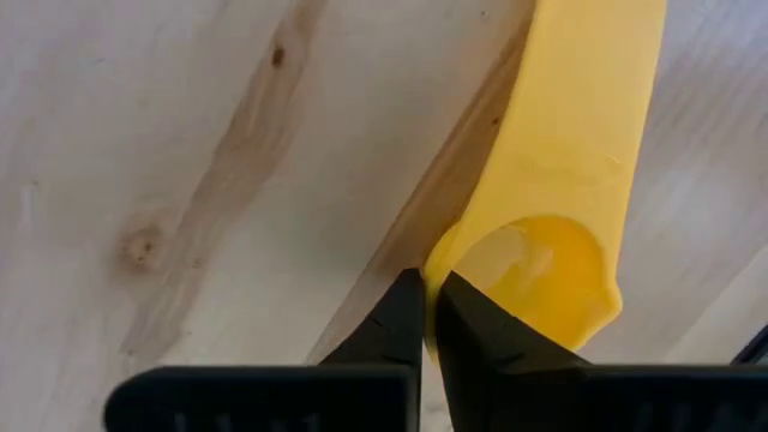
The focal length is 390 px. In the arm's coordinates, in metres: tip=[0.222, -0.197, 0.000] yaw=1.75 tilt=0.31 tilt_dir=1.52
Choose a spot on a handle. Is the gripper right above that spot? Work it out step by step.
Handle: at (576, 132)
Where the gripper would land: (420, 283)
Gap right in the image ≈ 0.029 m
Gap up in the image ≈ 0.044 m
Image right, in the arm's axes = (cos(yaw), sin(yaw)) = (cos(1.75), sin(1.75)) = (-0.178, 0.984)
Image up, in the arm's axes = (-sin(yaw), cos(yaw)) = (-0.984, -0.178)
Move = gap right × image right + gap up × image up = 0.029 × (-0.178, 0.984) + 0.044 × (-0.984, -0.178) = (-0.048, 0.021) m
New position = tip + move = (0.222, -0.197) + (-0.048, 0.021) = (0.174, -0.176) m
Length of the move = √((-0.048)² + 0.021²) = 0.052 m
Lined up (within 0.02 m)? 0.052 ≥ 0.02, so no
